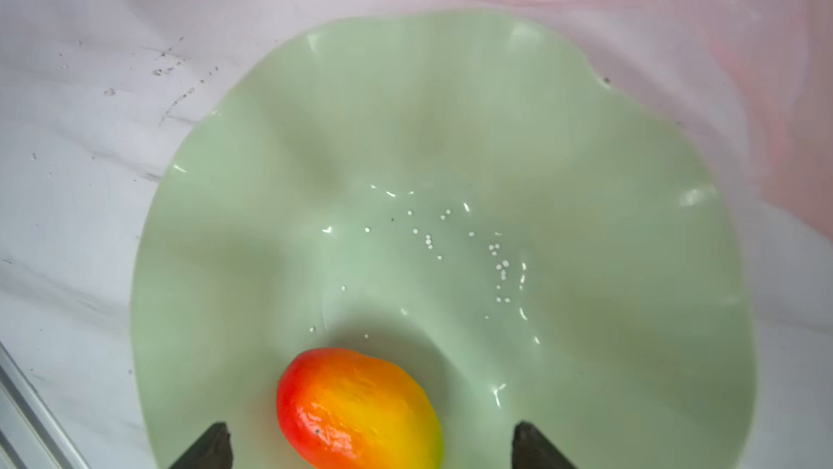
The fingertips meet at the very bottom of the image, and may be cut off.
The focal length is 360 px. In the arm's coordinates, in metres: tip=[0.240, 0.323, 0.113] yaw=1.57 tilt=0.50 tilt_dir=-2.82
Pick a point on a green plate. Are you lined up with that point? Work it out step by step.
Green plate: pixel (448, 129)
Going straight down, the gripper lands at: (396, 340)
Gap right in the picture ≈ 0.026 m
Gap up in the picture ≈ 0.094 m
Picture right, in the arm's axes = (cos(yaw), sin(yaw)) = (cos(1.57), sin(1.57)) = (0.001, 1.000)
Picture up, in the arm's axes = (-sin(yaw), cos(yaw)) = (-1.000, 0.001)
Move = gap right × picture right + gap up × picture up = 0.026 × (0.001, 1.000) + 0.094 × (-1.000, 0.001) = (-0.094, 0.026) m
New position = tip + move = (0.240, 0.323) + (-0.094, 0.026) = (0.146, 0.349) m
Length of the move = √((-0.094)² + 0.026²) = 0.098 m
Lined up (within 0.02 m)? 0.098 ≥ 0.02, so no
